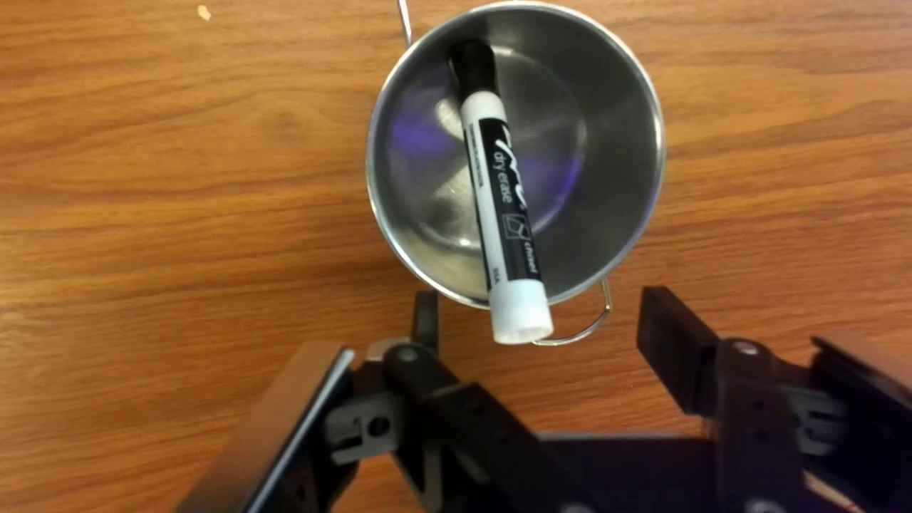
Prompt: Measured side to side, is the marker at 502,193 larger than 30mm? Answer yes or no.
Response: no

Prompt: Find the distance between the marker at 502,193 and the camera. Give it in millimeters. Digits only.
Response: 142

